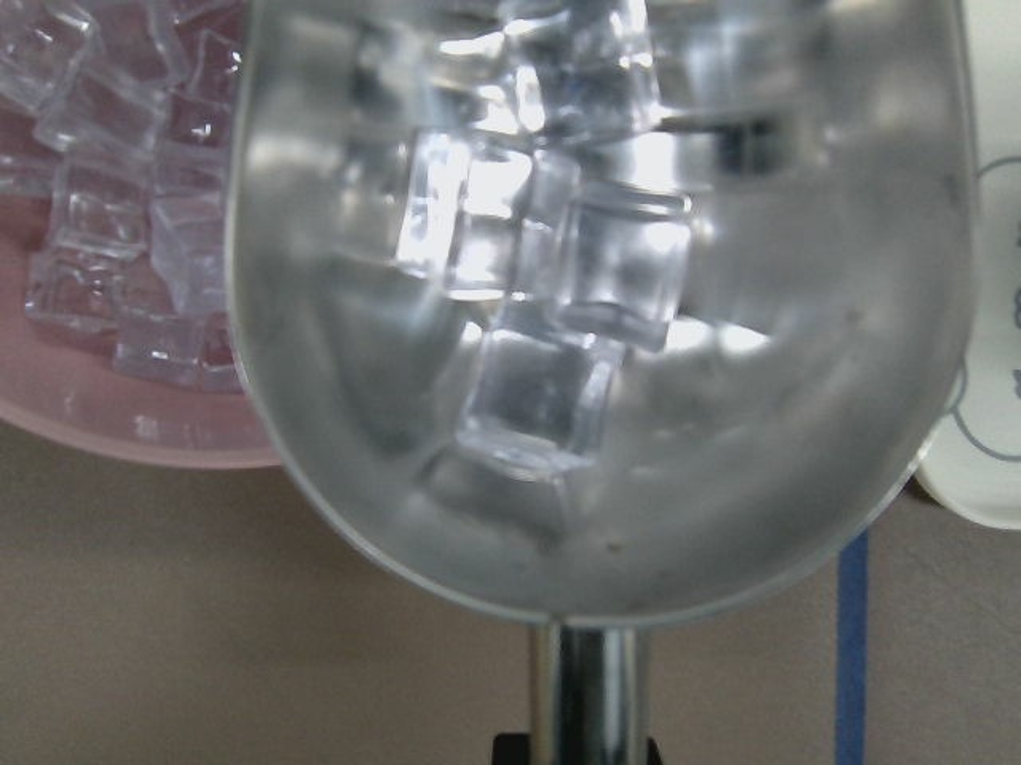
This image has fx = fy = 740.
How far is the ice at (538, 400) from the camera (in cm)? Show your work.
Physical size ≈ 2.4 cm
Edge pixels: (517, 471), (561, 328)
Apparent size = √((561 − 517)² + (471 − 328)²) = 150 px
Distance from the camera = focal length × physical size / apparent size = 740 × 2.4 / 150 = 11.8 cm
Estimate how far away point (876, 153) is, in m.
0.122
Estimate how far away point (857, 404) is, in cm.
10.5
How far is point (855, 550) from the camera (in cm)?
24.5
